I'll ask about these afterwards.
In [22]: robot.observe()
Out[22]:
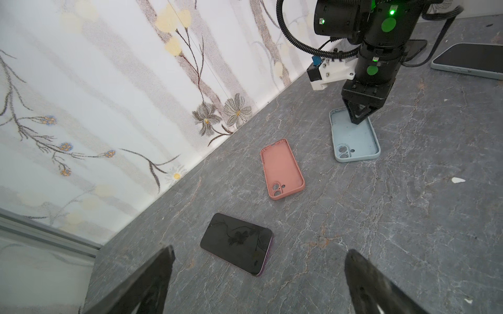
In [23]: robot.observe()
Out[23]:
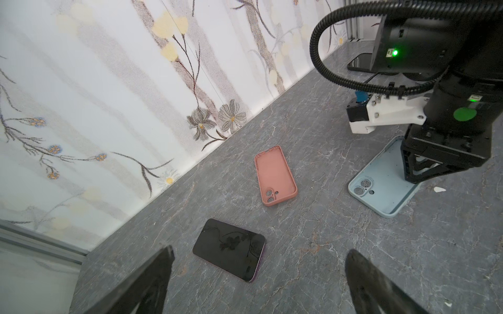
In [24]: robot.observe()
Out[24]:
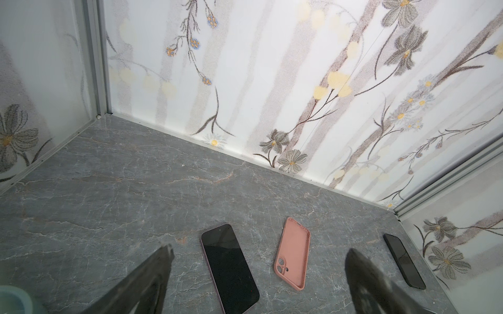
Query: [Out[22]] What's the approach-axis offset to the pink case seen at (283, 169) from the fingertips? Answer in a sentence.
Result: Depth-wise, along the approach, the pink case seen at (283, 169) lies in front of the fingers by 270 mm.
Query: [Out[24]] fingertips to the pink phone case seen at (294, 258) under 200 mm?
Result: Nope.
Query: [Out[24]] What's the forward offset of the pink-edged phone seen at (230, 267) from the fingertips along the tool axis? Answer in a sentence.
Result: The fingertips would come level with the pink-edged phone seen at (230, 267) after a forward move of 150 mm.
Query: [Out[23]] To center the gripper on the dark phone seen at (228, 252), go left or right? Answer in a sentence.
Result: In the photo, the dark phone seen at (228, 252) is found to the left of the gripper.
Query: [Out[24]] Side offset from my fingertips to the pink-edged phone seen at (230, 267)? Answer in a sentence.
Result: Compared with the fingertips, the pink-edged phone seen at (230, 267) sits off to the side by 50 mm to the left.
